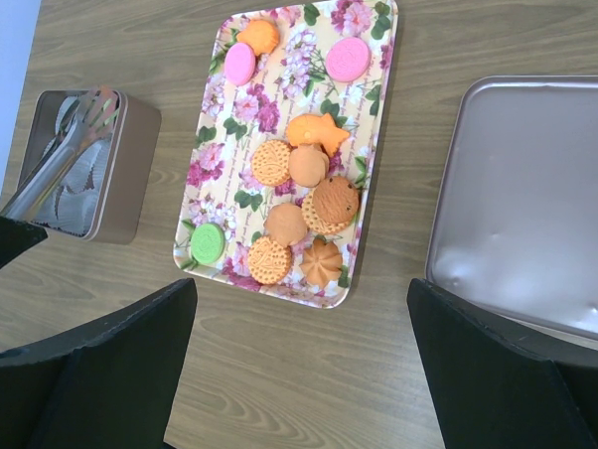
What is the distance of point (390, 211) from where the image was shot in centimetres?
34.2

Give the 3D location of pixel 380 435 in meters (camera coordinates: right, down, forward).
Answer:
(0.070, 0.181, 0.326)

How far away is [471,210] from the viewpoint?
12.13 inches

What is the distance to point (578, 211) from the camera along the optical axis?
10.83 inches

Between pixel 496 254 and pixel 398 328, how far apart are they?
3.89 inches

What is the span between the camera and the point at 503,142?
0.992 feet

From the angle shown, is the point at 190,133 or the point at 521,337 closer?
the point at 521,337

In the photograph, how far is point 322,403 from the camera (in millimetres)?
354

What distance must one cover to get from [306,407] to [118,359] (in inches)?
12.22

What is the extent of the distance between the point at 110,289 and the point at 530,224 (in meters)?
0.481

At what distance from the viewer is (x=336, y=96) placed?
374 mm

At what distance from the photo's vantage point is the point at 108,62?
55.4cm

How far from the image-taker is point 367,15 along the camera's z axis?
36.7 centimetres

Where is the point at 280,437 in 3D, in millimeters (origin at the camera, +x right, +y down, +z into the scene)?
(-18, 206, 371)

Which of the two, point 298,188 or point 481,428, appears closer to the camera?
point 481,428

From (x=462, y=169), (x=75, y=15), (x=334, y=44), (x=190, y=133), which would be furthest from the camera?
(x=75, y=15)

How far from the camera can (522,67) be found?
304mm

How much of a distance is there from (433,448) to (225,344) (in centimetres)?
22.0

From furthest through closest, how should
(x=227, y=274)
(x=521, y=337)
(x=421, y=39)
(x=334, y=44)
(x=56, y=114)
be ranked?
(x=56, y=114) → (x=227, y=274) → (x=334, y=44) → (x=421, y=39) → (x=521, y=337)

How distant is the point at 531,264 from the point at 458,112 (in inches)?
5.29

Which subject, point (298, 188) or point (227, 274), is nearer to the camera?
point (298, 188)

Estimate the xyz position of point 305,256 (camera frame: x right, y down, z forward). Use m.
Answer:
(0.006, 0.030, 0.364)
